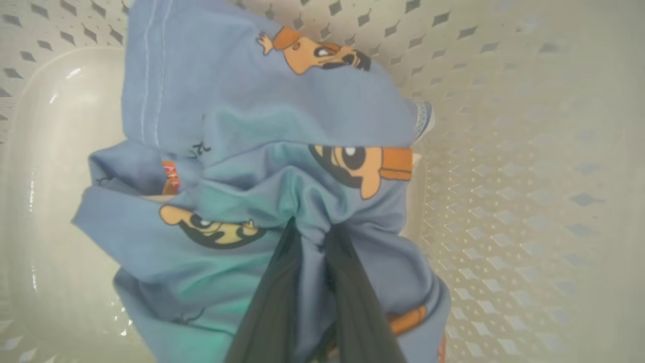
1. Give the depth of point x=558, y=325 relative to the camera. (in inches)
3.7 in.
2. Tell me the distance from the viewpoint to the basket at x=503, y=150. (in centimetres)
11.3 cm.
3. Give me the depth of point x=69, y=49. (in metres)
0.097 m.
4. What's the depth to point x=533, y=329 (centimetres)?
10.2 cm.
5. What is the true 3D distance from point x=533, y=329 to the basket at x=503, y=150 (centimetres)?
8.0 cm.
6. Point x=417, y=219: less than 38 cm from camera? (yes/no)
Yes.
